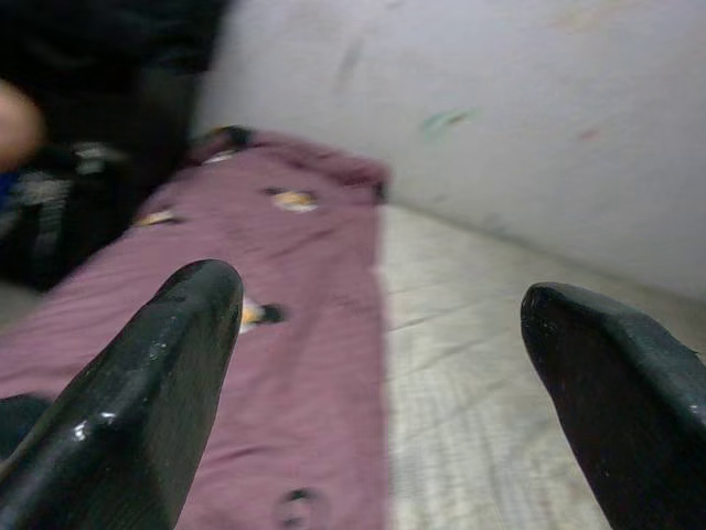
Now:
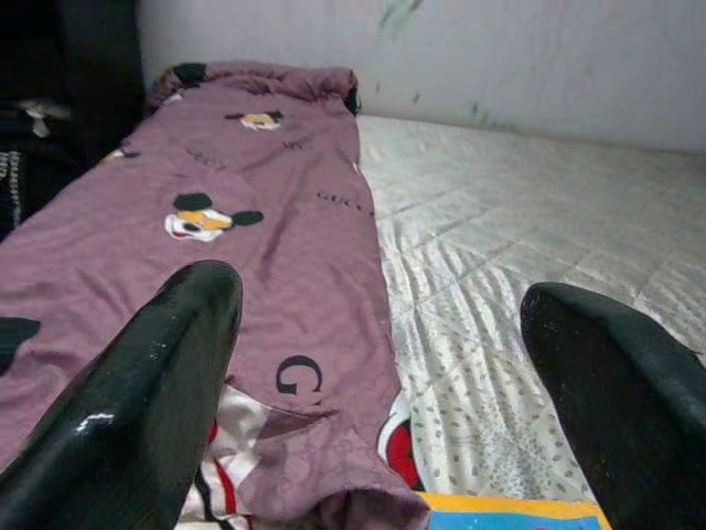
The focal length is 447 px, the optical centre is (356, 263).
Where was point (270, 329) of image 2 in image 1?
[280, 453]
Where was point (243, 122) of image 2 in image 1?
[279, 199]
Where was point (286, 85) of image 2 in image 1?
[324, 166]
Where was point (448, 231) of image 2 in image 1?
[452, 356]
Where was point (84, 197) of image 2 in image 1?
[125, 263]
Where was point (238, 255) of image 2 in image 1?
[265, 358]
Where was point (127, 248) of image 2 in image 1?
hidden
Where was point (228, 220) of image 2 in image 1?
[254, 313]
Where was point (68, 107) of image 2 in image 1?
[124, 152]
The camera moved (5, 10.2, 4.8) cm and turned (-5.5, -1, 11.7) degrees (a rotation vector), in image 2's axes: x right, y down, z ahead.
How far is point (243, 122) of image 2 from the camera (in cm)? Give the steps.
Same point in image 1: (279, 199)
Lens distortion: small
With the camera's turn undone = (279, 199) rotated by (5.5, 1, -11.7) degrees = (270, 172)
Shift in y = 172 - 122 = 50 px
Pixels from centre = 172 - 263 = -91 px
Depth = (focal length * move down - pixels from centre * move ahead) / shift = (447 * 10.2 - (-91) * 4.8) / 50 = (4559.4 - (-436.8)) / 50 = 4996.2 / 50 = 99.9 cm
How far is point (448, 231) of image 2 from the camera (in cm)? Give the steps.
Same point in image 1: (452, 356)
Lens distortion: small
With the camera's turn undone = (452, 356) rotated by (5.5, 1, -11.7) degrees = (471, 291)
Shift in y = 291 - 231 = 60 px
Pixels from centre = 291 - 263 = 28 px
Depth = (focal length * move down - pixels from centre * move ahead) / shift = (447 * 10.2 - 28 * 4.8) / 60 = (4559.4 - 134.4) / 60 = 4425 / 60 = 73.8 cm
